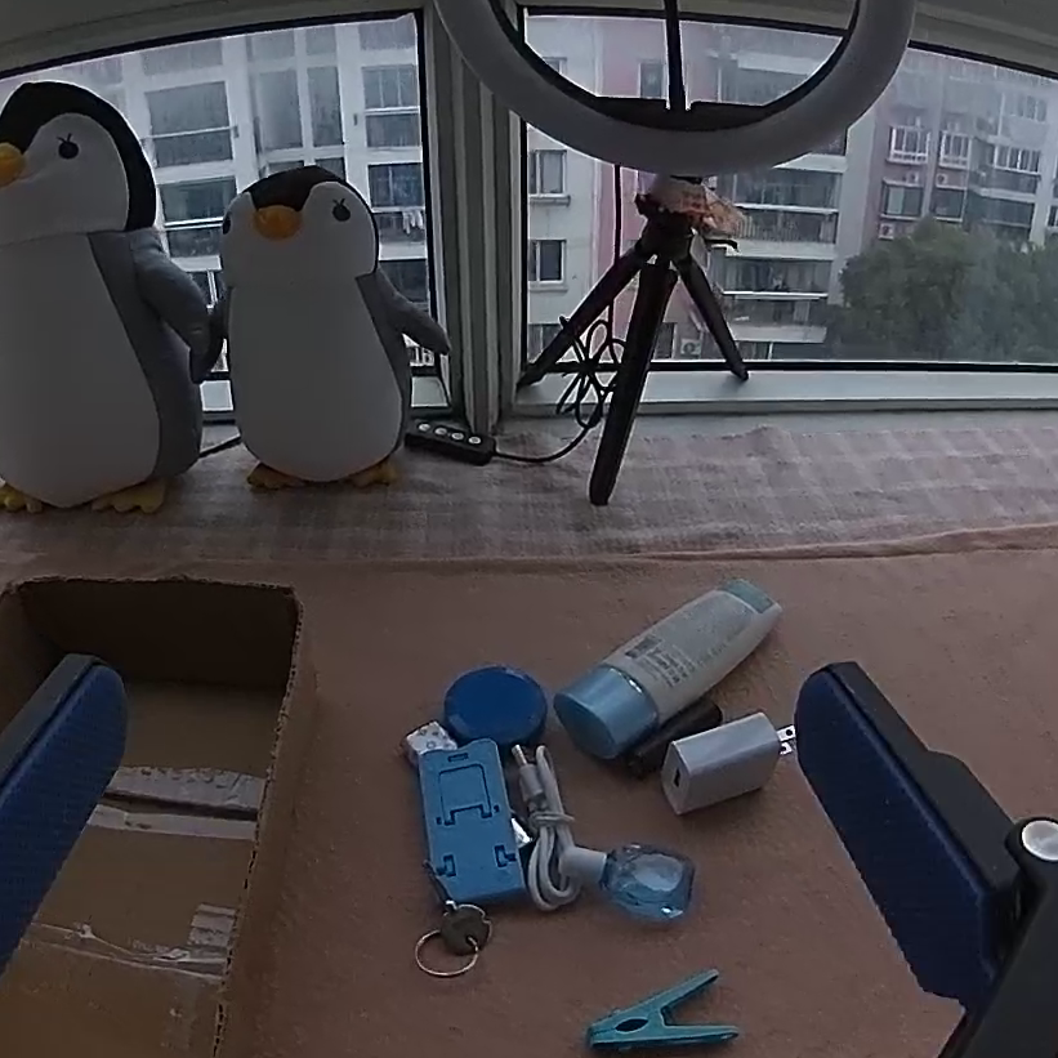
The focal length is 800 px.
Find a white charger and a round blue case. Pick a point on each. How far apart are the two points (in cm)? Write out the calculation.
White charger: at (726, 760), depth ≈ 30.4 cm
Round blue case: at (490, 706), depth ≈ 36.4 cm
Gap across the image ≈ 9.8 cm
Depth gap = 36.4 − 30.4 = 6.0 cm
Distance = √(gap across the image² + depth gap²) = √(9.8² + 6.0²) = 11.5 cm
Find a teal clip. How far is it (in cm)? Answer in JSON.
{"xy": [661, 1018], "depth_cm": 22.5}
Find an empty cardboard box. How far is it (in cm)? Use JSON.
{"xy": [146, 829], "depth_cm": 30.9}
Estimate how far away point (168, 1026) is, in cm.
22.5
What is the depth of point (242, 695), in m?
0.38
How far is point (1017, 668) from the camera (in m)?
0.36
